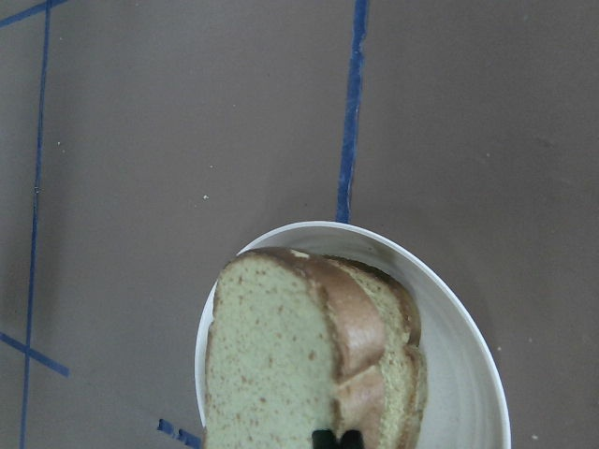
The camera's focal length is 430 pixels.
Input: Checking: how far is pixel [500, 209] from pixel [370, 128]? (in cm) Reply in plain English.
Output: Best guess: 8.9cm.
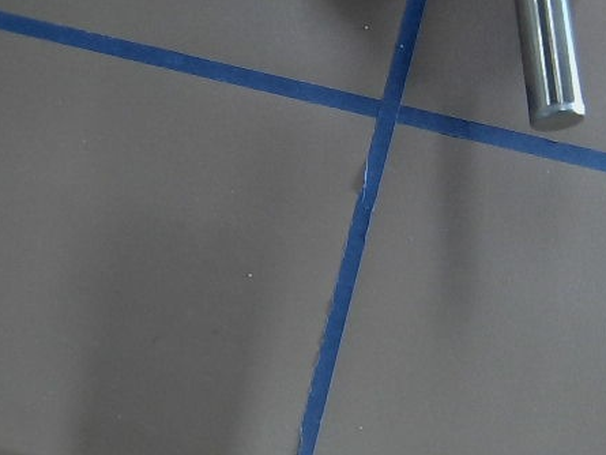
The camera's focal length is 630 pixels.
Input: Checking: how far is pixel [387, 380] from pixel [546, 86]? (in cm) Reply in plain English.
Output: Best guess: 17.4cm.
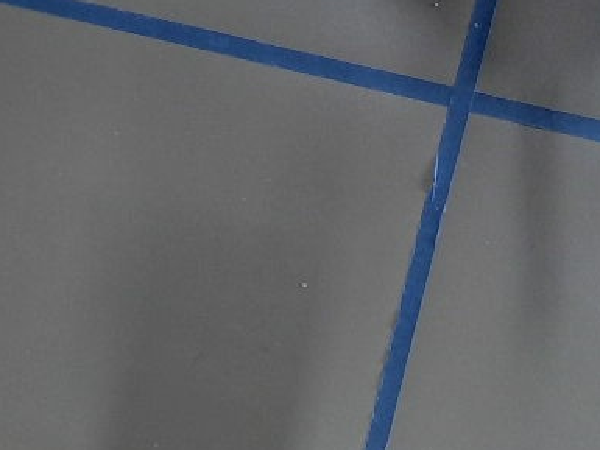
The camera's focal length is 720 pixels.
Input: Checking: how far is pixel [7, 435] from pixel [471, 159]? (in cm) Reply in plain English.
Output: Best guess: 26.0cm.
